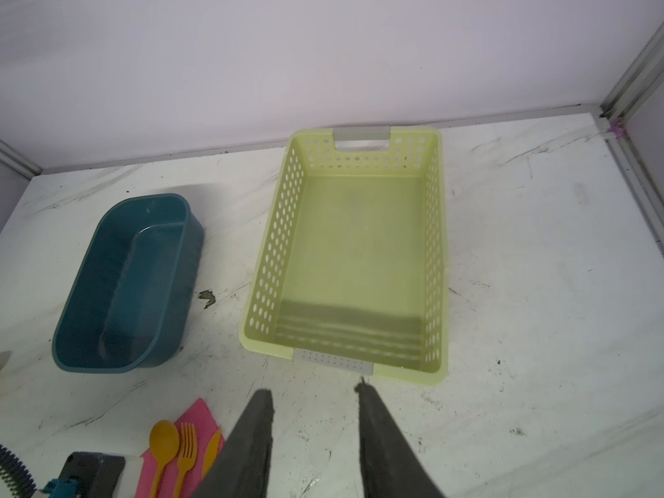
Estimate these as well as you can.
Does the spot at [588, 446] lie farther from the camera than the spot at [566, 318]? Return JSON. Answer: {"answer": false}
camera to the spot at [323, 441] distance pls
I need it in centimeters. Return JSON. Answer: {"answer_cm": 32.3}
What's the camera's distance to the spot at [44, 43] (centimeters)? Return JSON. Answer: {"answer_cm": 39.5}
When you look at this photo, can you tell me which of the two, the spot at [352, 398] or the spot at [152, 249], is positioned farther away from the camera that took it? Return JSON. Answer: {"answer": "spot at [152, 249]"}
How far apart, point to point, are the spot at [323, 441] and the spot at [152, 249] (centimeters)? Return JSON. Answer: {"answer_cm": 38.3}
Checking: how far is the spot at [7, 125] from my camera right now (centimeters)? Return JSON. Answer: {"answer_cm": 52.4}
